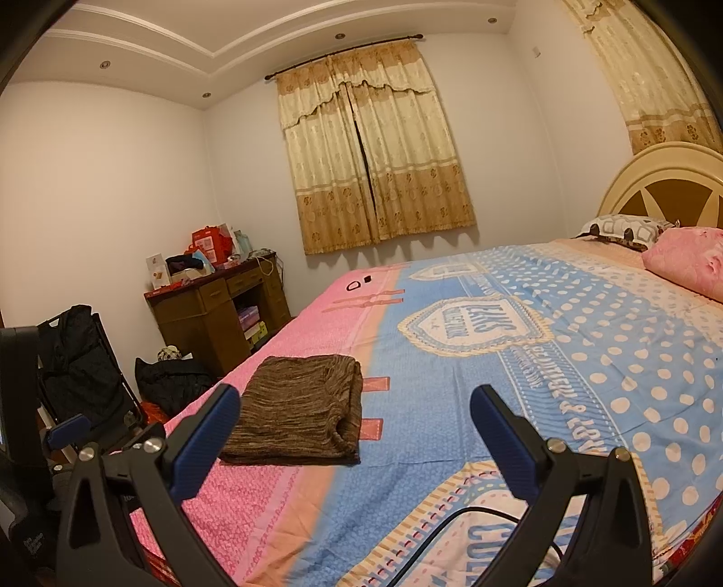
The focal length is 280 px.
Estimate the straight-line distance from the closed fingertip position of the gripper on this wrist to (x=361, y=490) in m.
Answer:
0.205

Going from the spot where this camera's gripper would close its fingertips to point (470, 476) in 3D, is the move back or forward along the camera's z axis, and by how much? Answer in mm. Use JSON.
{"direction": "forward", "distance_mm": 103}

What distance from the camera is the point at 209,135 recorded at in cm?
232.9

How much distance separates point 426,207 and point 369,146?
0.720m

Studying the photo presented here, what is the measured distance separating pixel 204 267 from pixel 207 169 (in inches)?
53.45

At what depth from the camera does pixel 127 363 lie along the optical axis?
1.392 metres

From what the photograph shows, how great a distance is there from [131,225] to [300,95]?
1.875 meters

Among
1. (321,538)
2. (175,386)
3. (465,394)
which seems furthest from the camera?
(175,386)

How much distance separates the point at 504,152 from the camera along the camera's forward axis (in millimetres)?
1856

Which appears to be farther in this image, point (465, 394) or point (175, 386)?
point (175, 386)

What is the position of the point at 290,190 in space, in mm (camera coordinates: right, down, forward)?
(-584, -1104, 2378)

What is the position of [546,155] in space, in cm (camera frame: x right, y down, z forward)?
(174.1, -138.3, 174.3)

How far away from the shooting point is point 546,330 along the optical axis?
0.463 metres

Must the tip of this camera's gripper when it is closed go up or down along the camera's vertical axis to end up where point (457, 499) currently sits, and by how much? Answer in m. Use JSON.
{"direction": "down", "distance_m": 0.152}

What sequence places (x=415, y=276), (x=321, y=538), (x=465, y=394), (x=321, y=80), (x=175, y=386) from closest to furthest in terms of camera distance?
1. (x=321, y=538)
2. (x=465, y=394)
3. (x=415, y=276)
4. (x=175, y=386)
5. (x=321, y=80)

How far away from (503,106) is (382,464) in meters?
2.775

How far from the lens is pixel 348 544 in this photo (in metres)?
0.194

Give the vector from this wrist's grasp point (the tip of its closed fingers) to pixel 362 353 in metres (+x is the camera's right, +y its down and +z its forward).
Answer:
(0.020, 0.057, 0.444)

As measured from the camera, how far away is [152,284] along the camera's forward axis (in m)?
1.670

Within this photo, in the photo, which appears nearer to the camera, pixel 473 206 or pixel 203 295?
pixel 203 295

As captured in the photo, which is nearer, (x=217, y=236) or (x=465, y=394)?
(x=465, y=394)

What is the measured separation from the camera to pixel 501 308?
24.65 inches

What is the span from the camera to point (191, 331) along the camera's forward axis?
165.5 cm

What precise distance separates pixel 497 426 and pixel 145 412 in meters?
1.906

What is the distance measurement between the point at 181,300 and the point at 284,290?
1.216m

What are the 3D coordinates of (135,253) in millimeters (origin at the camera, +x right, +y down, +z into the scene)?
(-1616, -410, 1557)

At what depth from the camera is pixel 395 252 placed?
2.402 meters
